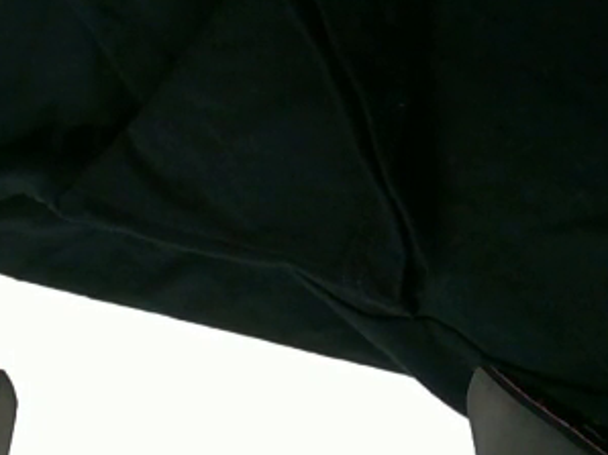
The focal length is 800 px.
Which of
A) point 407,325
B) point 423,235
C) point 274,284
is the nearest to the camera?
point 423,235

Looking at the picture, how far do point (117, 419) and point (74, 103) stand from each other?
213mm

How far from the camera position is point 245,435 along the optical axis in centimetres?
37.8

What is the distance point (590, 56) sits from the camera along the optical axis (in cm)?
18.0

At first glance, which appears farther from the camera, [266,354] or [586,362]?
[266,354]

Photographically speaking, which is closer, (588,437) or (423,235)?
(588,437)

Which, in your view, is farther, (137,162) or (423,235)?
(137,162)

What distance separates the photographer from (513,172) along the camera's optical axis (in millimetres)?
203

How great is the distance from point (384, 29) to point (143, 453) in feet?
1.08

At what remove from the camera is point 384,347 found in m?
0.26

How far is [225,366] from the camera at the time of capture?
1.154ft

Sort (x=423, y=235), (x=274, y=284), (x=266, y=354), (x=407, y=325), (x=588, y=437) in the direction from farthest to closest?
(x=266, y=354)
(x=274, y=284)
(x=407, y=325)
(x=423, y=235)
(x=588, y=437)

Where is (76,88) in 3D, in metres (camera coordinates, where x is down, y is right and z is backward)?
(-0.048, -0.080, -0.278)

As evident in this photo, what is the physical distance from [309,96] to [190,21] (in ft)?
0.18

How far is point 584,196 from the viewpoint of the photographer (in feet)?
0.65

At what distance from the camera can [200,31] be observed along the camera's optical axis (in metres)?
0.22

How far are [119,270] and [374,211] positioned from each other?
0.16 metres

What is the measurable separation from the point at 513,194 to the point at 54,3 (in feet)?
0.53

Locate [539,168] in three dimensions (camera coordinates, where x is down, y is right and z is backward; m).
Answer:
(-0.014, 0.057, -0.199)

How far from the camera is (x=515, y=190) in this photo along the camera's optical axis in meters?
0.20

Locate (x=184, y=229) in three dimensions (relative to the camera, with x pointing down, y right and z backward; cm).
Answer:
(0.1, -3.7, -24.4)

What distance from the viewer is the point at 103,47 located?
0.26 m

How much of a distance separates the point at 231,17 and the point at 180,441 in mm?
265
